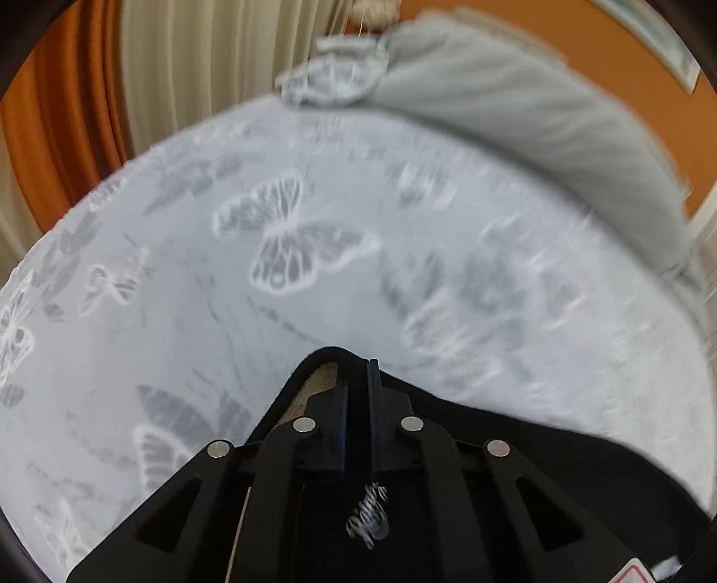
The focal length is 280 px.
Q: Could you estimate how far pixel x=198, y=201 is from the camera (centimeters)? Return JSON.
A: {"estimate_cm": 20.4}
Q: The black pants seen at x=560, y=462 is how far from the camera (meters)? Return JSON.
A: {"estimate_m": 0.128}
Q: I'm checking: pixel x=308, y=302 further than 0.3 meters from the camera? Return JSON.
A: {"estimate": false}
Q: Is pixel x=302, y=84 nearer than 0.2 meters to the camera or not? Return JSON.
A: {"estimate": false}
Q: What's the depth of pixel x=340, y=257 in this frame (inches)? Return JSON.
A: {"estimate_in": 7.8}
